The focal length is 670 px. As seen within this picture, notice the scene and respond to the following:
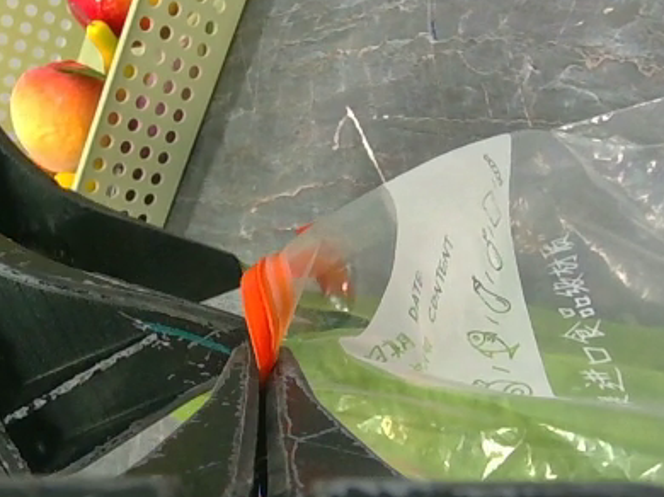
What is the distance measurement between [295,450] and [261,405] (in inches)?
0.97

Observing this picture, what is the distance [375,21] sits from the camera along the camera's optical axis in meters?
0.379

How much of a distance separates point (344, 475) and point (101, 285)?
119mm

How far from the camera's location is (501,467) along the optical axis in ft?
0.881

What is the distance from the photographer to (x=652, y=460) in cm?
26.3

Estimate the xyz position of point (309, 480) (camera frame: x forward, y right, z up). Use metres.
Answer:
(0.077, -0.003, -0.027)

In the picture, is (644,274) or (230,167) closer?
(644,274)

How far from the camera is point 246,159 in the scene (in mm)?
426

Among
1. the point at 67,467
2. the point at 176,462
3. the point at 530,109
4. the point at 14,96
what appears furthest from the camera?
the point at 14,96

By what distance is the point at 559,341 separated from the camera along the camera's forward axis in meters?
0.285

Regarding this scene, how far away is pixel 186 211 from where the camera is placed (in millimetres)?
454

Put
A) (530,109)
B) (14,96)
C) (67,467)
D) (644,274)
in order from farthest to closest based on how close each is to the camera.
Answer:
1. (14,96)
2. (530,109)
3. (644,274)
4. (67,467)

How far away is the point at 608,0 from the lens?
0.995 ft

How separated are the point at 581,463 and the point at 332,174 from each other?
0.646 ft

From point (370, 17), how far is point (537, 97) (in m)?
0.115

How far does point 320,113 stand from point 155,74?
108 millimetres

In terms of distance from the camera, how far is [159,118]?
42.3 centimetres

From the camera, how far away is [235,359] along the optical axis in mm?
135

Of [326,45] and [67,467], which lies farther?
[326,45]

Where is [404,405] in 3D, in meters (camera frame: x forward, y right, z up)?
(0.260, 0.028, -0.061)

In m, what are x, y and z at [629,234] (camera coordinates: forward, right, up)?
(0.286, 0.122, 0.006)

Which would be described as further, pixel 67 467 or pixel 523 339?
pixel 523 339

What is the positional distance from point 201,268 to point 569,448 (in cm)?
16.4
